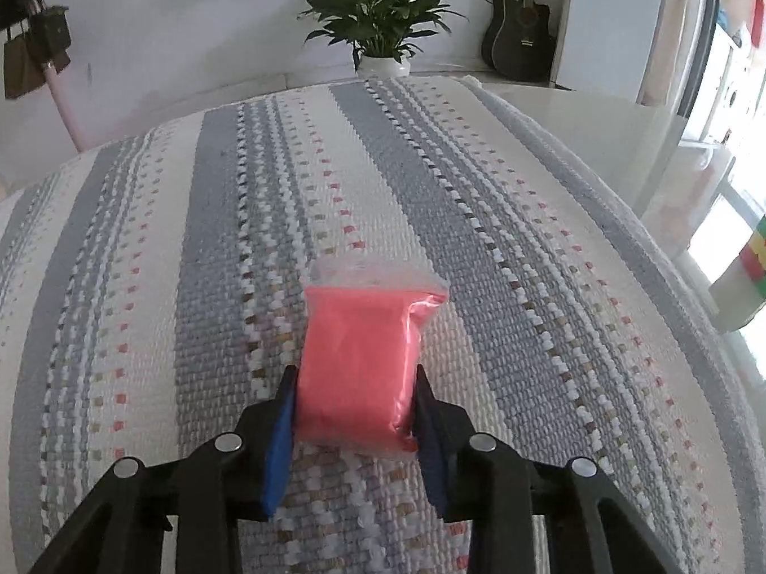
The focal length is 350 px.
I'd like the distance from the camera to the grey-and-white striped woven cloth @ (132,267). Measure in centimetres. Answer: 16.9 cm, roughly.
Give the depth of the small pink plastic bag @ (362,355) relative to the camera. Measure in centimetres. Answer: The small pink plastic bag @ (362,355) sits about 10.8 cm away.
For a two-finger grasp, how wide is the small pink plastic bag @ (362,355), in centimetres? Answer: 3.7 cm wide.
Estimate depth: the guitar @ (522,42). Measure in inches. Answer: Approximately 47.3 in.
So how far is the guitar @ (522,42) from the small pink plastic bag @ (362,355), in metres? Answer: Around 1.828 m.
